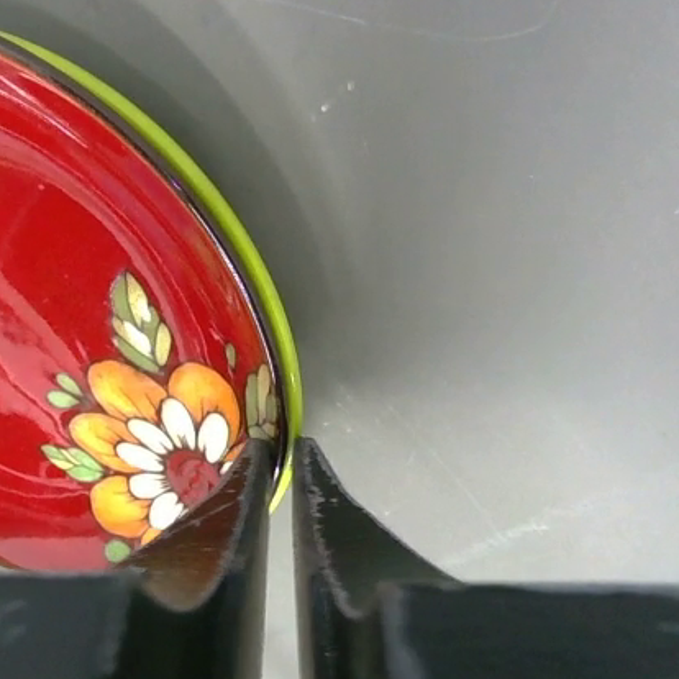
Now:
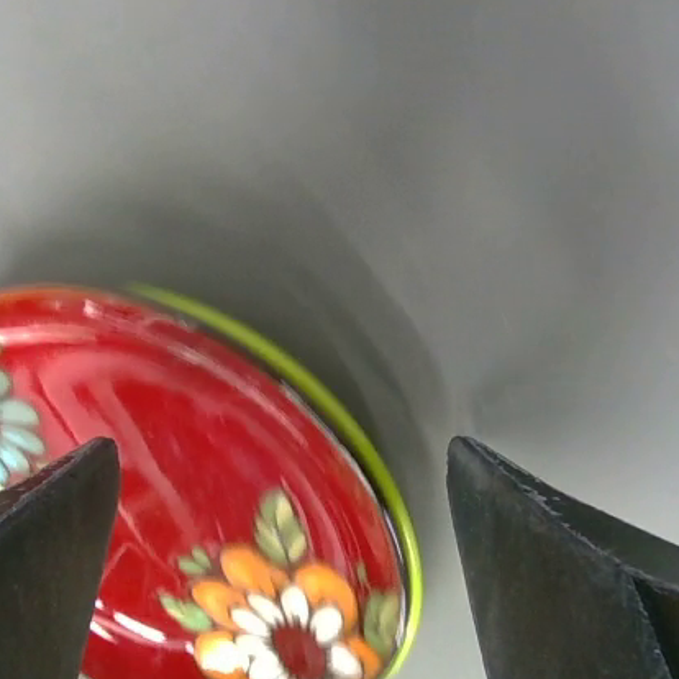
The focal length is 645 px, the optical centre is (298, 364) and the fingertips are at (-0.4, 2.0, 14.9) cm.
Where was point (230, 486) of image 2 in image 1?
[79, 279]
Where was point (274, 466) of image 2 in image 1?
[120, 242]
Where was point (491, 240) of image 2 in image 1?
out of view
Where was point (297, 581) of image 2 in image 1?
[172, 389]
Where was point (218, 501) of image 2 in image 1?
[71, 302]
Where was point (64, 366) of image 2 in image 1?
out of view
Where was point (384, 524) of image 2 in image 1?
[240, 287]
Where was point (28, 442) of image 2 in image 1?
out of view
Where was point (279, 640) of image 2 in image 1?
[172, 471]
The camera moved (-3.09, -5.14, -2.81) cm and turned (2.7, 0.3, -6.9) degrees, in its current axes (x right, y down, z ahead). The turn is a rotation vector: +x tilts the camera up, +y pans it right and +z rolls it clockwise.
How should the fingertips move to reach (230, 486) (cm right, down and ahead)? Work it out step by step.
Same point in image 1: (79, 279)
Lens distortion: small
Without the rotation = (79, 279) rotated by (-2.7, -0.3, 6.9) degrees = (87, 284)
Disparity in y = 284 - 486 = -202 px
Pixels from centre = 284 - 364 = -80 px
Depth = (focal length * move down - pixels from centre * move ahead) / disparity = (645 * (-5.14) - (-80) * (-2.81)) / (-202) = (-3315.3 - 224.8) / (-202) = -3540.1 / (-202) = 17.5 cm
Right of the camera = (x - centre x) * depth / focal length = (230 - 298) * 17.5 / 645 = -1.8 cm
Down from the camera = (y - centre y) * depth / focal length = (486 - 364) * 17.5 / 645 = 3.3 cm
From the fingertips = (right, down, depth) - fingertips = (-1.8, 3.3, 17.5) - (-0.4, 2.0, 14.9) = (-1.4, 1.3, 2.6) cm
Would the fingertips close on that exact spot? no
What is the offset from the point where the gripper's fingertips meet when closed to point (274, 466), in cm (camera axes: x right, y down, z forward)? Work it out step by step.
Same point in image 1: (120, 242)
Lens distortion: small
Without the rotation = (120, 242) rotated by (-2.7, -0.3, 6.9) degrees = (132, 253)
Disparity in y = 253 - 466 = -213 px
Pixels from centre = 253 - 364 = -111 px
Depth = (focal length * move down - pixels from centre * move ahead) / disparity = (645 * (-5.14) - (-111) * (-2.81)) / (-213) = (-3315.3 - 311.91) / (-213) = -3627.21 / (-213) = 17.0 cm
Right of the camera = (x - centre x) * depth / focal length = (274 - 298) * 17.0 / 645 = -0.6 cm
Down from the camera = (y - centre y) * depth / focal length = (466 - 364) * 17.0 / 645 = 2.7 cm
From the fingertips = (right, down, depth) - fingertips = (-0.6, 2.7, 17.0) - (-0.4, 2.0, 14.9) = (-0.2, 0.7, 2.1) cm
Would the fingertips close on that exact spot? no
